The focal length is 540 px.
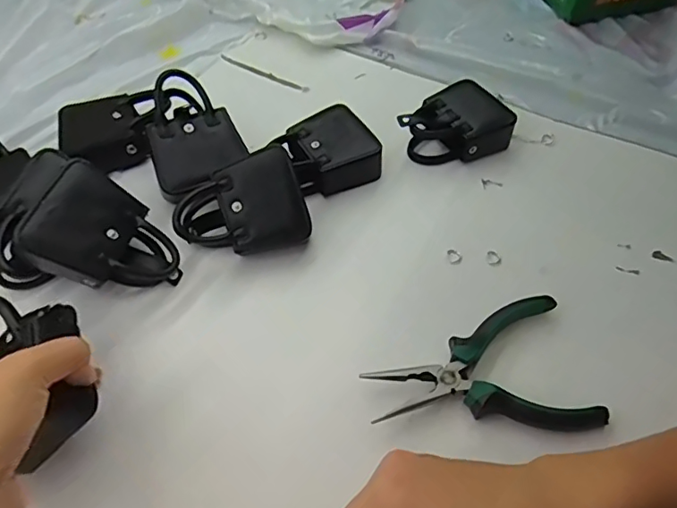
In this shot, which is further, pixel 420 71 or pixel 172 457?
pixel 420 71

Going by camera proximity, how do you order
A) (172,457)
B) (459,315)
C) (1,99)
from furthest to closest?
(1,99)
(459,315)
(172,457)

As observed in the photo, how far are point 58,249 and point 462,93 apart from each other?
0.365 metres

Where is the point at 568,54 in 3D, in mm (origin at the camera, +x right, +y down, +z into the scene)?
(269, -234, 613)

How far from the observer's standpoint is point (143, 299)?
1.363 ft

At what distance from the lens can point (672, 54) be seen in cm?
60.4

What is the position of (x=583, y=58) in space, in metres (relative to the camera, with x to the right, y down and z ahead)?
(0.286, -0.228, 0.609)

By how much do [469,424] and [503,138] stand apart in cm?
28.2

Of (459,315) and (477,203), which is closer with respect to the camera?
(459,315)

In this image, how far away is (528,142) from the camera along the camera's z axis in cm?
51.9

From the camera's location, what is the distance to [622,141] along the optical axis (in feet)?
1.699

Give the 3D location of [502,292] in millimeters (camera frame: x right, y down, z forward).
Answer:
(130, 31, 418)

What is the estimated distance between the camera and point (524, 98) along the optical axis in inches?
22.19

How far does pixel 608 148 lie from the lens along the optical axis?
509mm

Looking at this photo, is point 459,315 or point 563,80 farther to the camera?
point 563,80

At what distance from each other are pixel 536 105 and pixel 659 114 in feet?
0.415

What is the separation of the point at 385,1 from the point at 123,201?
43.0cm

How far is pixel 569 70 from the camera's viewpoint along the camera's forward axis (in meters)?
0.587

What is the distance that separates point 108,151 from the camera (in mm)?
484

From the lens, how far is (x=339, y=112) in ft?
1.628

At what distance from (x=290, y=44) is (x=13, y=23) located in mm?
303

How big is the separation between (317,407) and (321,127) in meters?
0.244

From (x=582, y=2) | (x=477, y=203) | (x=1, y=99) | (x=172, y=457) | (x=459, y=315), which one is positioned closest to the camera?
(x=172, y=457)
